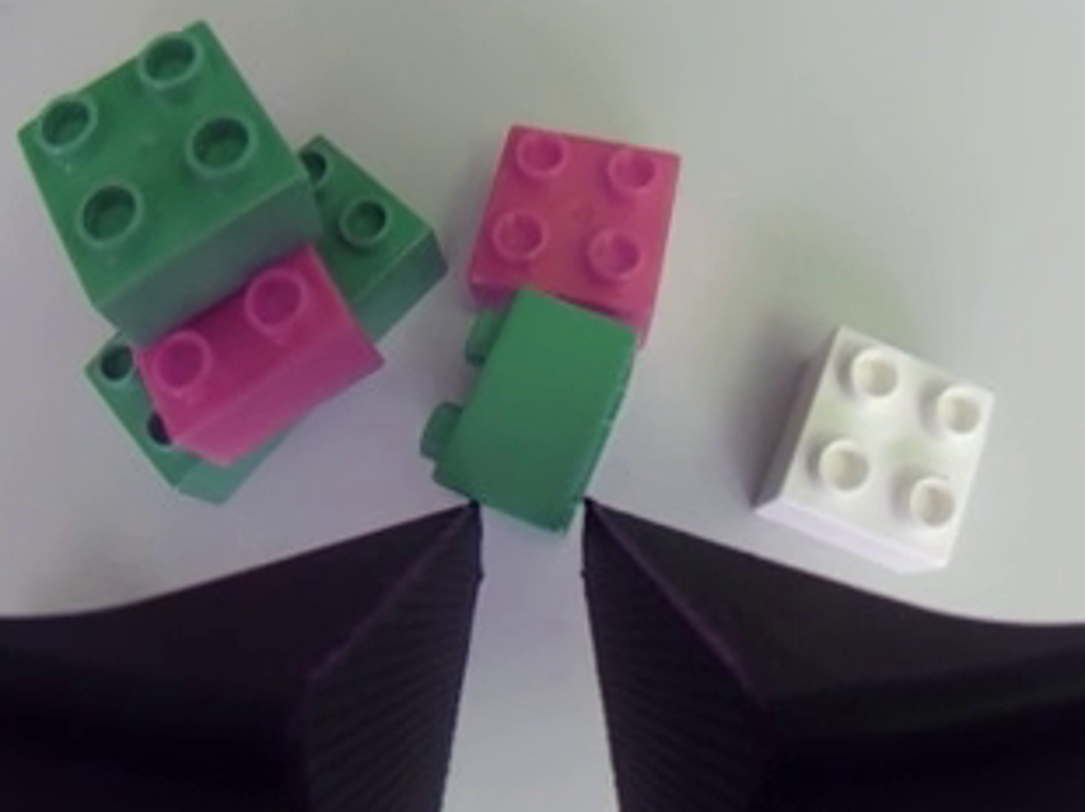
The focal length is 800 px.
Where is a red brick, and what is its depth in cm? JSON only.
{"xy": [575, 225], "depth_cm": 13.3}
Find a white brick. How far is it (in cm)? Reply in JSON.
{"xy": [880, 453], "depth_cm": 11.7}
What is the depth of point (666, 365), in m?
0.144
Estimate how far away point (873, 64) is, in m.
0.167
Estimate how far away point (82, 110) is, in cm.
9.0
